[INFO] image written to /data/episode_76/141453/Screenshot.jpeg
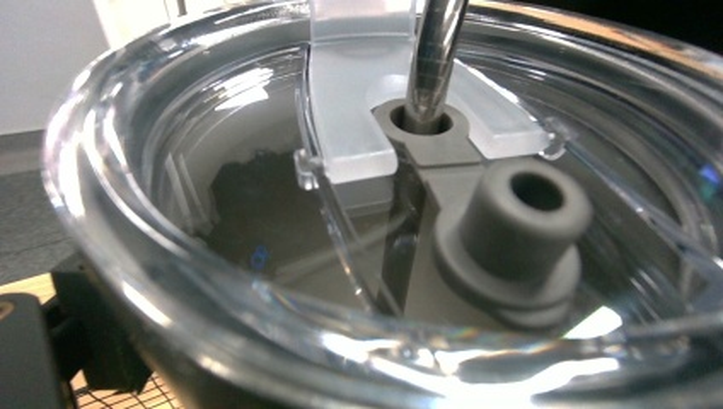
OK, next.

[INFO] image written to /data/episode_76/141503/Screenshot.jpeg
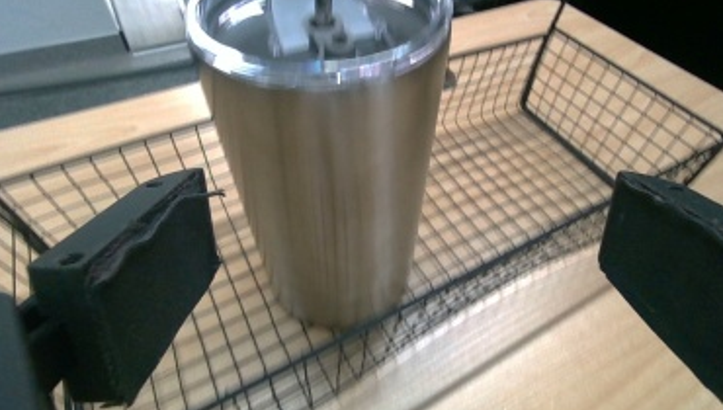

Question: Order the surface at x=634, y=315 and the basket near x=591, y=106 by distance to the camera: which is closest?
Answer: the surface at x=634, y=315

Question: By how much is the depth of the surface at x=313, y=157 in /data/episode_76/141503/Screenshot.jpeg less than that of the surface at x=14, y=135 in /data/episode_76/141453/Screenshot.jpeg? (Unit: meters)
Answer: 1.20 m

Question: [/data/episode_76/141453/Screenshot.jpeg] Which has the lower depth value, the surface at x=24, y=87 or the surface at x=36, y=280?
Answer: the surface at x=36, y=280

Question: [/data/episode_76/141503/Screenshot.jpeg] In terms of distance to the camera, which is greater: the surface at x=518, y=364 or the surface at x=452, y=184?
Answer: the surface at x=452, y=184

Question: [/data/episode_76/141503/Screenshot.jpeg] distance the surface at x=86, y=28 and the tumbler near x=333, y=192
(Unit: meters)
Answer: 1.72 m

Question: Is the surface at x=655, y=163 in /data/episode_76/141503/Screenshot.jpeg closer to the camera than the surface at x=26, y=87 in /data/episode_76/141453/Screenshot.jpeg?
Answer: yes

